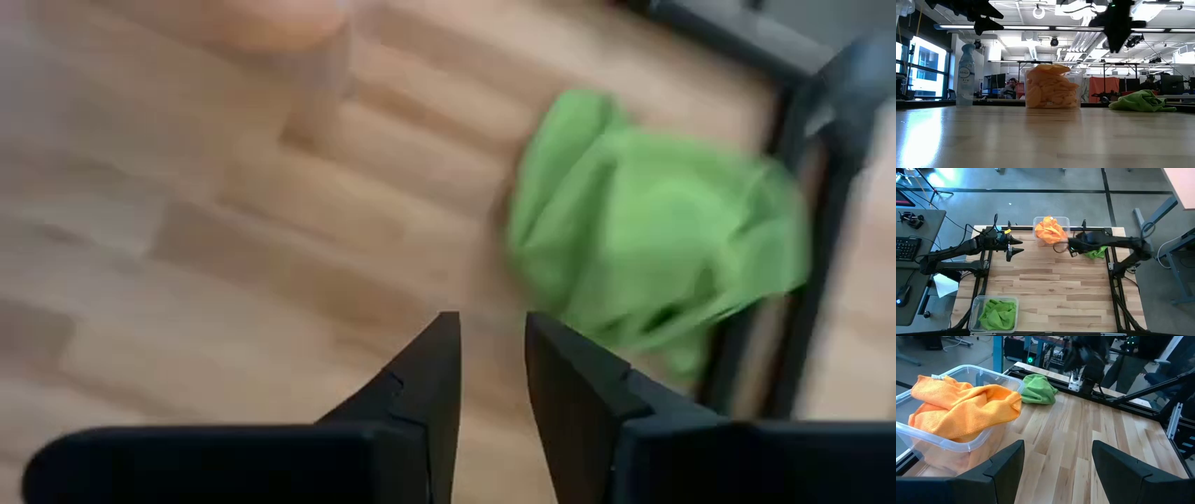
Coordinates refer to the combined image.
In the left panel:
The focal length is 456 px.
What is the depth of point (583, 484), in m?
0.071
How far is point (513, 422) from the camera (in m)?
0.306
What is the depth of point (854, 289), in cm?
35.5
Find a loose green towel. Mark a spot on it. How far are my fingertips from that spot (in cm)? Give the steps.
Where the fingertips would meet: at (500, 330), depth ≈ 10.9 cm
Loose green towel: at (650, 238), depth ≈ 26.5 cm
Forward = object depth − fingertip depth = 26.5 − 10.9 = 15.6 cm
Right of the fingertips ≈ 10.3 cm
Down from the fingertips ≈ -2.7 cm
Distance = √(forward² + right² + down²) = √(15.6² + 10.3² + (-2.7)²) = 18.9 cm
